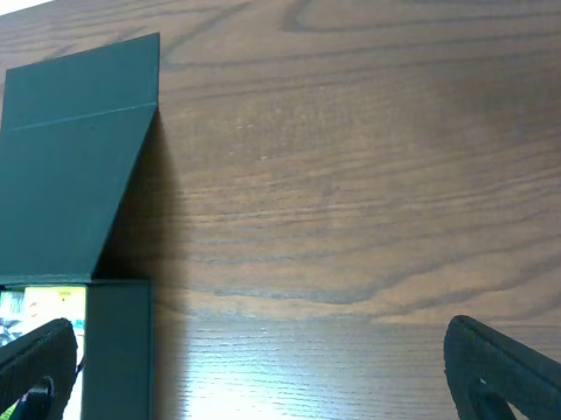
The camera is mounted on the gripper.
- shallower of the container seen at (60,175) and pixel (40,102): The container seen at (60,175).
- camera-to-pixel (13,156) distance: 364 millimeters.
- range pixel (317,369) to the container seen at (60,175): 274 millimeters.
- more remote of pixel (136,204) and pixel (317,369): Pixel (136,204).
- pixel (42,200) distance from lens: 313 millimeters.
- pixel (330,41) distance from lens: 324 millimeters.
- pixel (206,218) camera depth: 326 millimeters.
